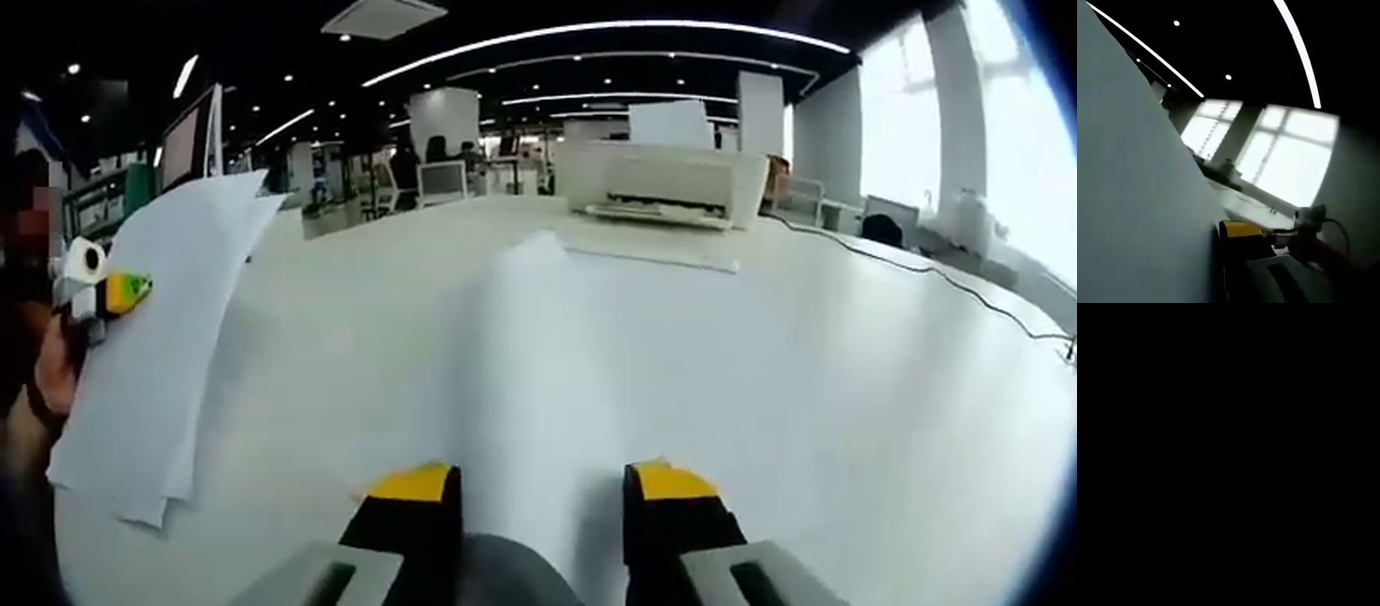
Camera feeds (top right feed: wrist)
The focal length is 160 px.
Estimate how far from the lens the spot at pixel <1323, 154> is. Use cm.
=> 223.7 centimetres
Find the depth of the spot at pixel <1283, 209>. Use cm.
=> 223.2 centimetres
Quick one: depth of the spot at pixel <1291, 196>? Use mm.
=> 2254 millimetres
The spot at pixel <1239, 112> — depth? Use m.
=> 3.789 metres
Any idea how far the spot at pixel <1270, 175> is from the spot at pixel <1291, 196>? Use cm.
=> 54.7 centimetres
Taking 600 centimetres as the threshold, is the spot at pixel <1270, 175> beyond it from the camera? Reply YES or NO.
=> NO
